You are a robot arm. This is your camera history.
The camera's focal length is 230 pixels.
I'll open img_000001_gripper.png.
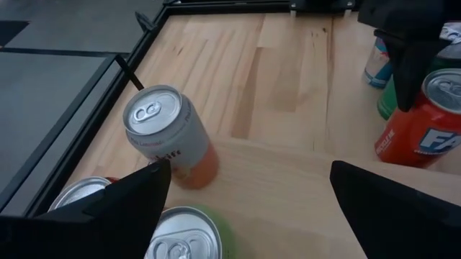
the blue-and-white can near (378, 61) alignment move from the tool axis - Right by 19.9 cm, up by 3.7 cm
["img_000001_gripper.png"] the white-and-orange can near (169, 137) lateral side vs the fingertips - Left
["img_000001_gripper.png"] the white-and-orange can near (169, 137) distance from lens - 19.2 cm
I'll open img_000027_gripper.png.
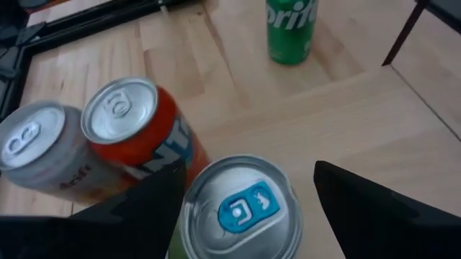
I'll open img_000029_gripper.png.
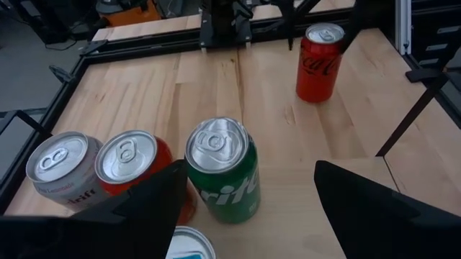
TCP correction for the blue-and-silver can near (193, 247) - Left by 3.3 cm, down by 5.5 cm
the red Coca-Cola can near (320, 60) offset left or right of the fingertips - Right by 12.2 cm
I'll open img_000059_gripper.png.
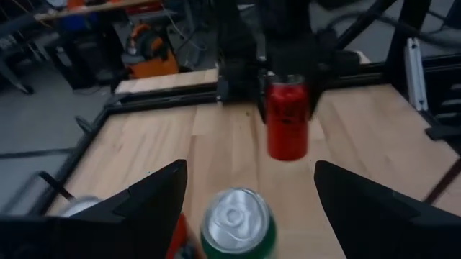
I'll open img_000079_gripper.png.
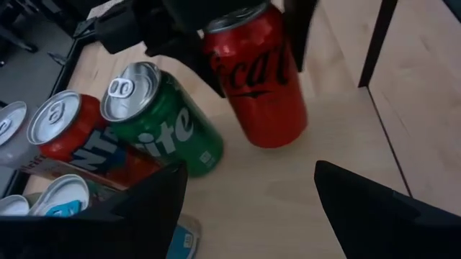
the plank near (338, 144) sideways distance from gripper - Right by 9.5 cm
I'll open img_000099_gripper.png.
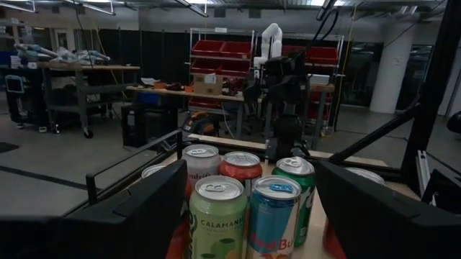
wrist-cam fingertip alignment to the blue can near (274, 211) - Right by 3.2 cm, down by 10.1 cm
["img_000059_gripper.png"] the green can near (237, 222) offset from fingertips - Left by 0.6 cm, down by 7.1 cm, forward by 4.7 cm
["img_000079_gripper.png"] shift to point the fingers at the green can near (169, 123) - Left by 5.8 cm, up by 0.1 cm
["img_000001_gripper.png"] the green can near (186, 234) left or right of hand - Left
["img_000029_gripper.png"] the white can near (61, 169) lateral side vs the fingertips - Left
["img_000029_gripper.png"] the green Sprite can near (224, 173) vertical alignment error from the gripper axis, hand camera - Down by 3.6 cm
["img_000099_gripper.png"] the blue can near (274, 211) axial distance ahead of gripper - 9.6 cm
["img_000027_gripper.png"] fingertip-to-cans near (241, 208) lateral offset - Left by 0.6 cm
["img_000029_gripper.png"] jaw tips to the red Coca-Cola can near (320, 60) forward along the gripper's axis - 26.9 cm
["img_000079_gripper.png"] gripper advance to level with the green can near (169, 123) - 7.1 cm
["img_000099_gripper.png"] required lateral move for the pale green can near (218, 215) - Left
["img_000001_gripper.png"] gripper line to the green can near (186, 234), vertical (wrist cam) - Down by 4.7 cm
